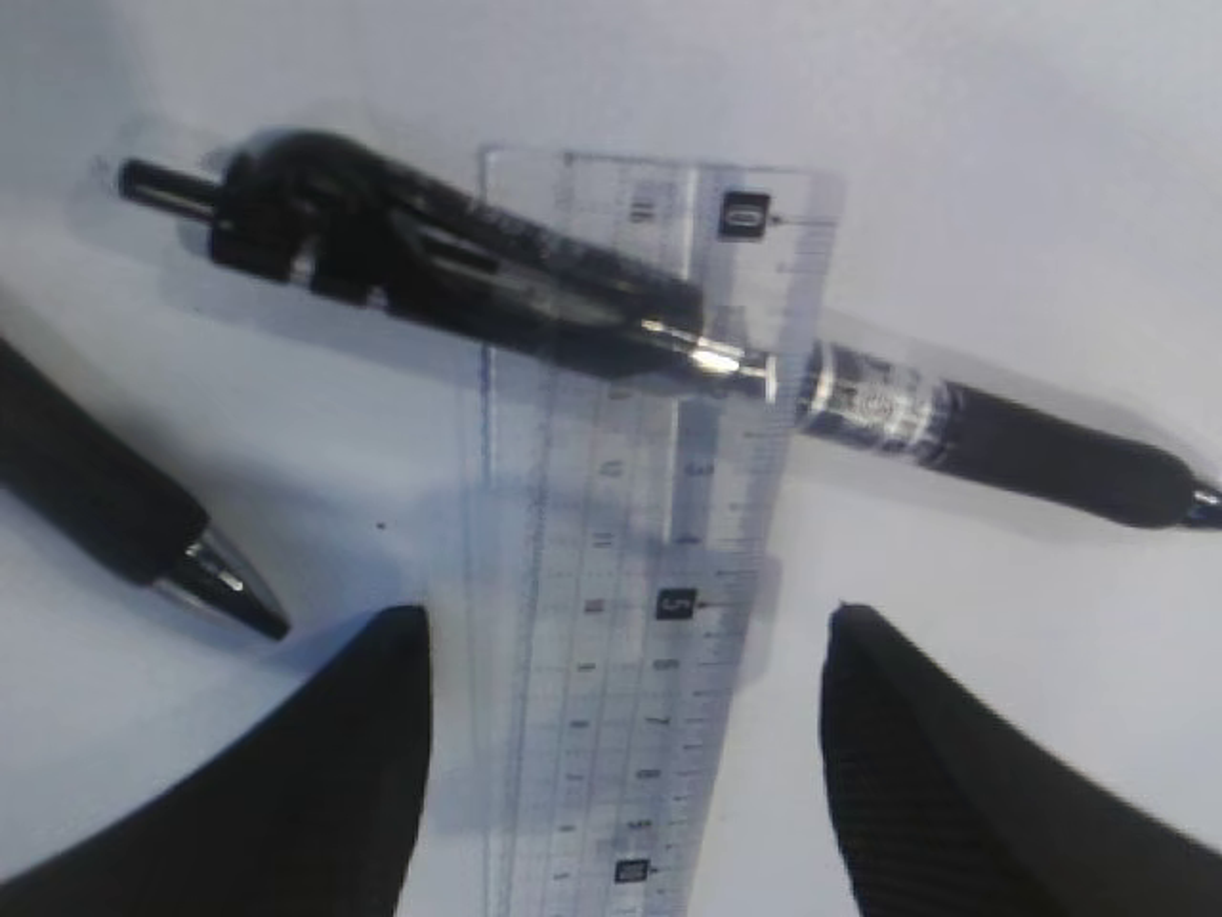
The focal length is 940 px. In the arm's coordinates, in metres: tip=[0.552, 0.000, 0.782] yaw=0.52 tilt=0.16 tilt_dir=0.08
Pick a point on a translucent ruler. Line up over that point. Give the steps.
Translucent ruler: pixel (629, 572)
Spot straight below the gripper: (623, 646)
Error right in the image ≈ 0.001 m
Error up in the image ≈ 0.011 m
Image right, in the arm's axes = (cos(yaw), sin(yaw)) = (cos(0.52), sin(0.52)) = (0.868, 0.497)
Image up, in the arm's axes = (-sin(yaw), cos(yaw)) = (-0.497, 0.868)
Move = error right × image right + error up × image up = 0.001 × (0.868, 0.497) + 0.011 × (-0.497, 0.868) = (-0.005, 0.010) m
Goal = tip + move = (0.552, 0.000) + (-0.005, 0.010) = (0.547, 0.010) m
Length of the move = √((-0.005)² + 0.010²) = 0.011 m
Lined up to begin with (within 0.02 m)? 0.011 < 0.02, so yes
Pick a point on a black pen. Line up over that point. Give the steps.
Black pen: pixel (571, 287)
Spot straight below the gripper: (623, 646)
Error right in the image ≈ -0.007 m
Error up in the image ≈ 0.051 m
Image right, in the arm's axes = (cos(yaw), sin(yaw)) = (cos(0.52), sin(0.52)) = (0.868, 0.497)
Image up, in the arm's axes = (-sin(yaw), cos(yaw)) = (-0.497, 0.868)
Move = error right × image right + error up × image up = -0.007 × (0.868, 0.497) + 0.051 × (-0.497, 0.868) = (-0.031, 0.041) m
Goal = tip + move = (0.552, 0.000) + (-0.031, 0.041) = (0.521, 0.041) m
Length of the move = √((-0.031)² + 0.041²) = 0.051 m
Lined up to begin with (within 0.02 m)? 0.051 ≥ 0.02, so no
